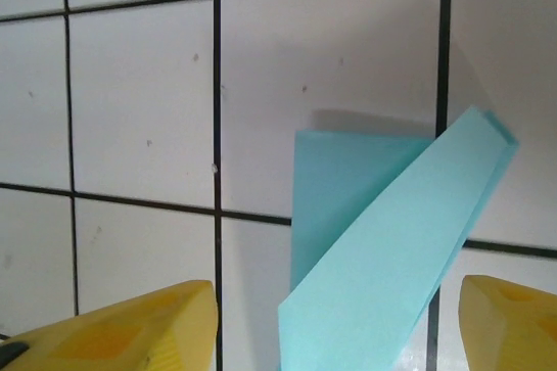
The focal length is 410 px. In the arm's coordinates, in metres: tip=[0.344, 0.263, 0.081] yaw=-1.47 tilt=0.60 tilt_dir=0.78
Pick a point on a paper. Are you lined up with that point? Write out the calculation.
Paper: at (386, 207)
Going straight down, the gripper lands at: (402, 239)
Offset right in the image: about -0.006 m
Offset up in the image: about 0.012 m
Image right, in the arm's axes = (cos(yaw), sin(yaw)) = (cos(-1.47), sin(-1.47)) = (0.101, -0.995)
Image up, in the arm's axes = (-sin(yaw), cos(yaw)) = (0.995, 0.101)
Move = offset right * image right + offset up * image up = -0.006 * (0.101, -0.995) + 0.012 * (0.995, 0.101) = (0.011, 0.007) m
New position = tip + move = (0.344, 0.263) + (0.011, 0.007) = (0.355, 0.270) m
Distance to move = sqrt(0.011^2 + 0.007^2) = 0.013 m
Lined up (within 0.02 m)? 0.013 < 0.02, so yes
